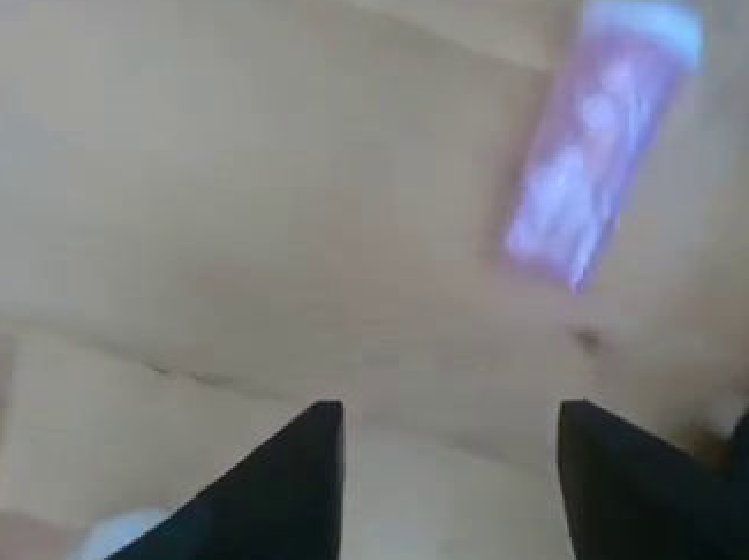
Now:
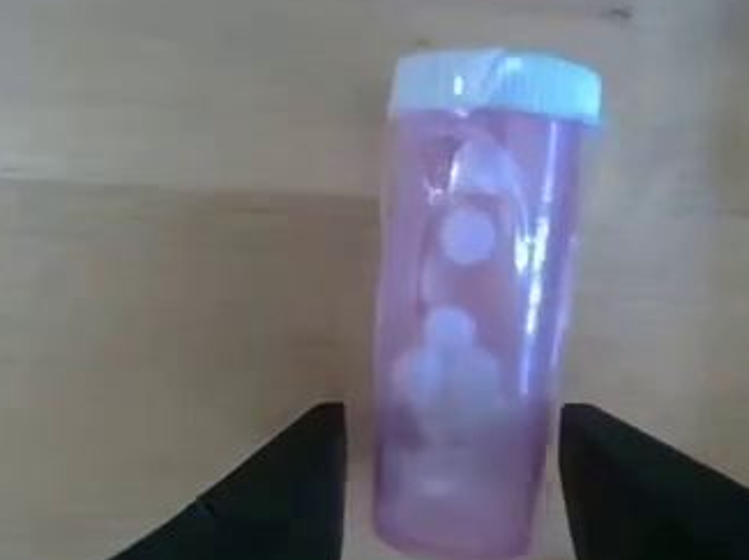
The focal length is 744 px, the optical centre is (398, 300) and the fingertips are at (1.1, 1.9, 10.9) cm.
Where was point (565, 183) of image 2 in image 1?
[666, 92]
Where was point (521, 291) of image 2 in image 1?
[619, 149]
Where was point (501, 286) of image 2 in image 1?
[608, 144]
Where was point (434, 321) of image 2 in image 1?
[565, 154]
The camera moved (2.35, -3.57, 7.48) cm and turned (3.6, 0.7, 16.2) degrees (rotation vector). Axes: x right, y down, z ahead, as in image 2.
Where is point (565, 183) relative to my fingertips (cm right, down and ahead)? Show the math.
In image 1: (666, 92)
Lens distortion: small
Corrected for the turn = (666, 92) rotated by (-3.6, -0.7, -16.2) degrees = (591, 78)
Parallax in y = 78 - 183 = -105 px
Pixels from centre = 78 - 300 = -222 px
Depth = (focal length * move down - pixels from centre * move ahead) / parallax = (744 * (-3.57) - (-222) * 7.48) / (-105) = (-2656.08 - (-1660.56)) / (-105) = -995.52 / (-105) = 9.5 cm
Right of the camera = (x - centre x) * depth / focal length = (565 - 398) * 9.5 / 744 = 2.1 cm
Down from the camera = (y - centre y) * depth / focal length = (183 - 300) * 9.5 / 744 = -1.5 cm
Offset = (right, down, depth) - fingertips = (2.1, -1.5, 9.5) - (1.1, 1.9, 10.9) = (1.0, -3.4, -1.4) cm
Between the fingers? no
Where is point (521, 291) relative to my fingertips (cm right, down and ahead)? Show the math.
In image 1: (619, 149)
Lens distortion: small
Corrected for the turn = (619, 149) rotated by (-3.6, -0.7, -16.2) degrees = (563, 144)
Parallax in y = 144 - 291 = -147 px
Pixels from centre = 144 - 300 = -156 px
Depth = (focal length * move down - pixels from centre * move ahead) / parallax = (744 * (-3.57) - (-156) * 7.48) / (-147) = (-2656.08 - (-1166.88)) / (-147) = -1489.2 / (-147) = 10.1 cm
Right of the camera = (x - centre x) * depth / focal length = (521 - 398) * 10.1 / 744 = 1.7 cm
Down from the camera = (y - centre y) * depth / focal length = (291 - 300) * 10.1 / 744 = -0.1 cm
Offset = (right, down, depth) - fingertips = (1.7, -0.1, 10.1) - (1.1, 1.9, 10.9) = (0.6, -2.0, -0.8) cm
Between the fingers? no
